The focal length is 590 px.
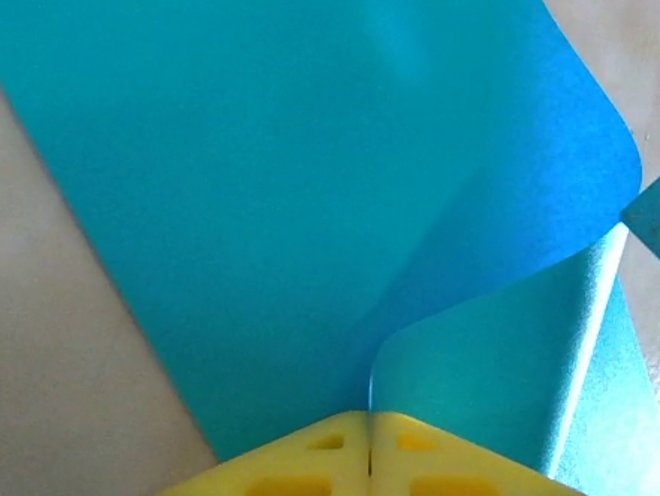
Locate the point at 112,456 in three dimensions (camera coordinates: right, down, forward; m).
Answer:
(-0.027, 0.026, 0.077)

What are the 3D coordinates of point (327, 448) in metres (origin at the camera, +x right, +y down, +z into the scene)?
(0.000, 0.027, 0.081)

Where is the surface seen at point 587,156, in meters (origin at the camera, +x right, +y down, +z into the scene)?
(0.057, -0.020, 0.127)

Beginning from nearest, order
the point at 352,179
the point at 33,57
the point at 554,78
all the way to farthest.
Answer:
the point at 33,57 < the point at 352,179 < the point at 554,78

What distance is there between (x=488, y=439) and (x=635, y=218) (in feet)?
0.164

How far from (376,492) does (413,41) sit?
7.1 cm

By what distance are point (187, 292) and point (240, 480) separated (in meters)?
0.025

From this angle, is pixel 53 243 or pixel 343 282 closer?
pixel 53 243

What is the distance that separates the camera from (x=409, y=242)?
0.101 meters

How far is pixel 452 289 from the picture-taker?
10.6 centimetres

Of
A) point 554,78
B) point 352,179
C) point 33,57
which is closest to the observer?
point 33,57

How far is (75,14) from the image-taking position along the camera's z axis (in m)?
0.072

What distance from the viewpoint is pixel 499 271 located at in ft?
0.371

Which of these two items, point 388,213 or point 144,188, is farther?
point 388,213

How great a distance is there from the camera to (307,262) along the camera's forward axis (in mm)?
90

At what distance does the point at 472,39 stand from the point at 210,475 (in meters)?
0.085

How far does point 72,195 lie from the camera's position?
73 mm

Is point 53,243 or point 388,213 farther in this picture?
point 388,213

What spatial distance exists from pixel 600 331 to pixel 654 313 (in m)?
0.026

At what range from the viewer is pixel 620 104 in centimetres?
13.7

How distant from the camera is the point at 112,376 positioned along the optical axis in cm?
7.6

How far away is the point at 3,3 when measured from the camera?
0.068m

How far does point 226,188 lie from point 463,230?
1.83 inches
